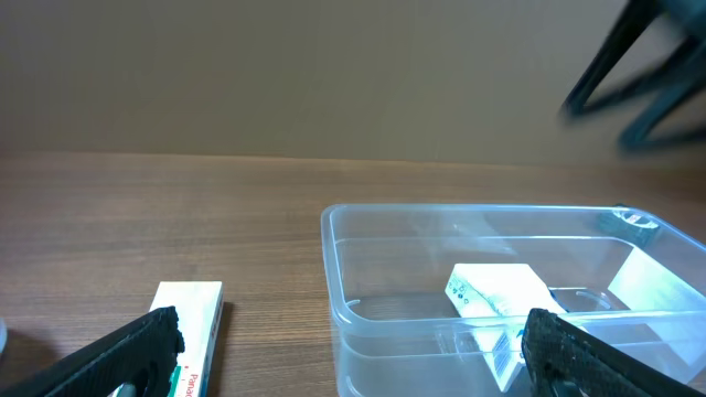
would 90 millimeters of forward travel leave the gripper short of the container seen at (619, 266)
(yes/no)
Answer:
Yes.
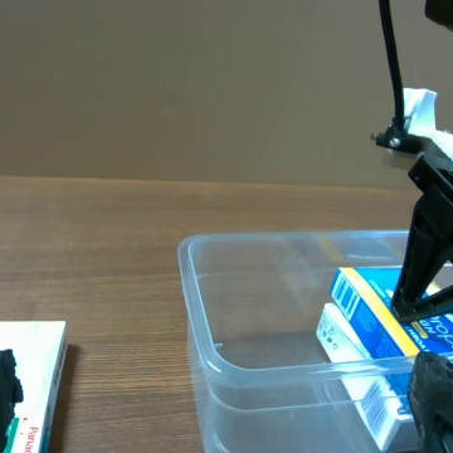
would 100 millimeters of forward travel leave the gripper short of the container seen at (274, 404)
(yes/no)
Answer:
No.
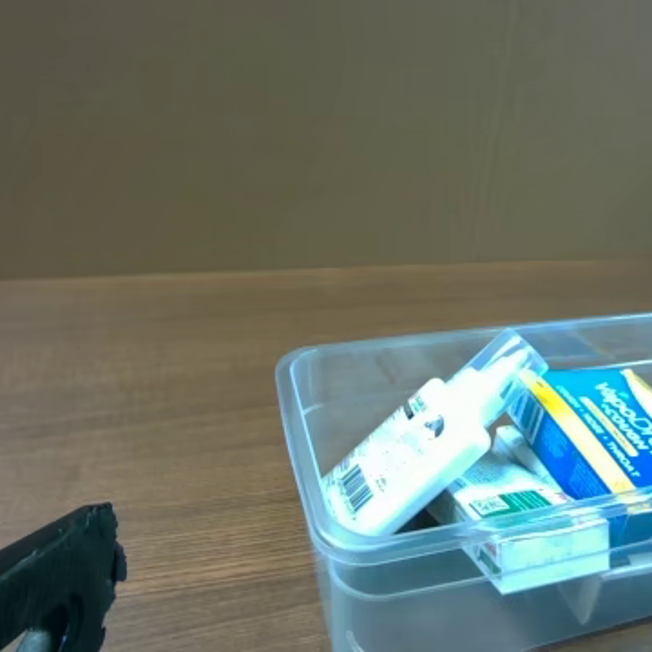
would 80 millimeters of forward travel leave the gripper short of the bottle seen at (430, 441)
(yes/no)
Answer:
Yes.
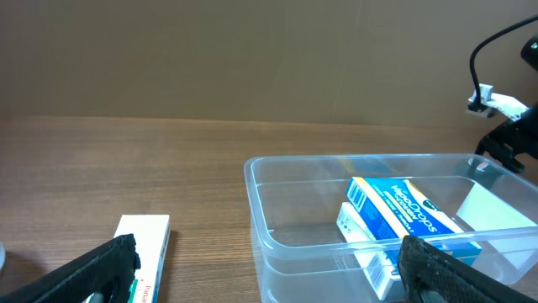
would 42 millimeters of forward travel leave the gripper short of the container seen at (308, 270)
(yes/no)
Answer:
Yes.
